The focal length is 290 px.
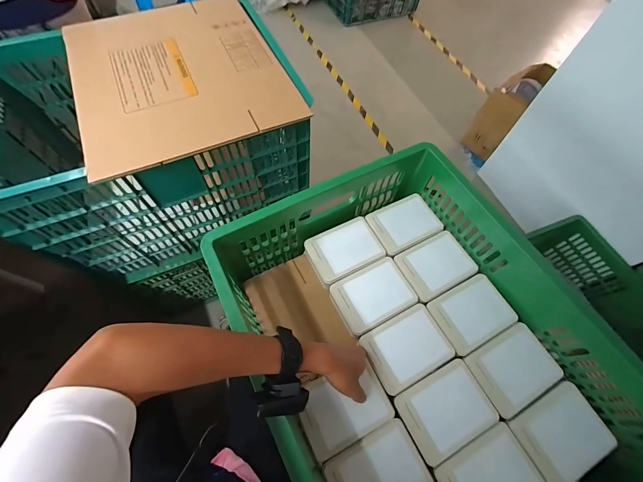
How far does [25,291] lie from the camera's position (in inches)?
41.62

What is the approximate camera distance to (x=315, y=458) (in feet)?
1.400

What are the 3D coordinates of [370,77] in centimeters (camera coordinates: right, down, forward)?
(31.5, -105.3, 187.5)

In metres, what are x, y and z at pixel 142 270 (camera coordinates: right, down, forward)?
(-0.496, 0.081, 0.809)

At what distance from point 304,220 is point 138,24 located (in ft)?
1.997

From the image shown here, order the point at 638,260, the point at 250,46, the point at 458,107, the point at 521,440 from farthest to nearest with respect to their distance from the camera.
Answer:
the point at 458,107
the point at 638,260
the point at 250,46
the point at 521,440

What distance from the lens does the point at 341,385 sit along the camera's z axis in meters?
0.397

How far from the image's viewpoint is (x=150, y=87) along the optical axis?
23.03 inches

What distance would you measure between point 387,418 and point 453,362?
0.482 ft

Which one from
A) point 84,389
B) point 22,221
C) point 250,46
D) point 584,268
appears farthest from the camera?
point 584,268

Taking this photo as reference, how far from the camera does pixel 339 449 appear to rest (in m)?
0.432

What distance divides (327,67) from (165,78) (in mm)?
1394

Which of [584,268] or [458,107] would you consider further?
[458,107]

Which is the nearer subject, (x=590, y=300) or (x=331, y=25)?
(x=590, y=300)

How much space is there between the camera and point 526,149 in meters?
1.089

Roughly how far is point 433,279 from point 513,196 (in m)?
0.860

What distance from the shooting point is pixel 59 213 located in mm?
552

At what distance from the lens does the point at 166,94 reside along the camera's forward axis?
0.581 meters

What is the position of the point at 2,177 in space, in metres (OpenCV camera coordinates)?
(-0.648, -0.130, 0.593)

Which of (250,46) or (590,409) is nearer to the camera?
(590,409)

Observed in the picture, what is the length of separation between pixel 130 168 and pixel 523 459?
2.562 feet

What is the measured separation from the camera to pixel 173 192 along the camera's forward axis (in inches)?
24.80

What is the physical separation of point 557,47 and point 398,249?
2.275 m
